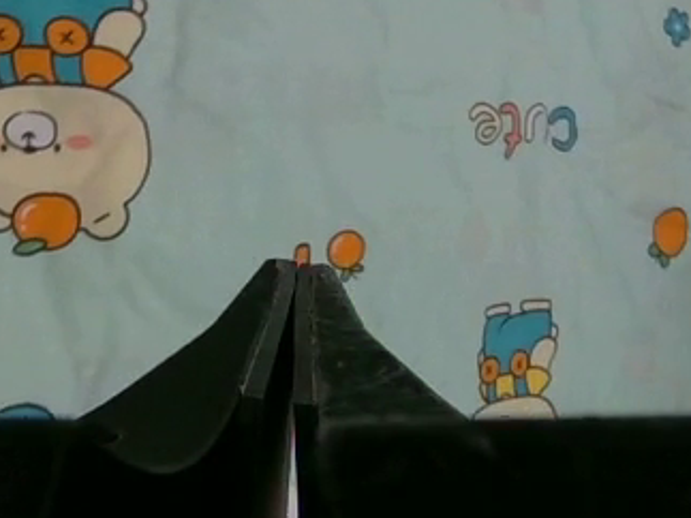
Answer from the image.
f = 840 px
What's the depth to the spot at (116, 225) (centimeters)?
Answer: roughly 33.6 centimeters
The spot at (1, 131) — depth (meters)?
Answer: roughly 0.308 meters
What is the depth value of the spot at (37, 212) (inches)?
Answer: roughly 12.6 inches
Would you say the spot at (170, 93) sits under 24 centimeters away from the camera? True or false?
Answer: false
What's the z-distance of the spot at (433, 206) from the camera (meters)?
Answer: roughly 0.433 meters
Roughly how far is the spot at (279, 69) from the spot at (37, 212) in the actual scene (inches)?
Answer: roughly 4.9 inches
